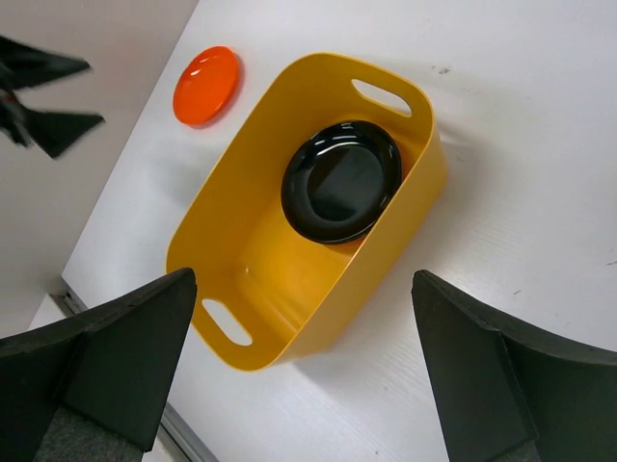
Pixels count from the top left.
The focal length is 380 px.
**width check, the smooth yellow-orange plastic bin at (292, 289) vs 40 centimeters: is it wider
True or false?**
false

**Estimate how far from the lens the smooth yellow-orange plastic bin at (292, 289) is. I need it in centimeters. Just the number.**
47.2

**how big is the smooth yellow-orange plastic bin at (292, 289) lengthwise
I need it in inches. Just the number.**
12.3

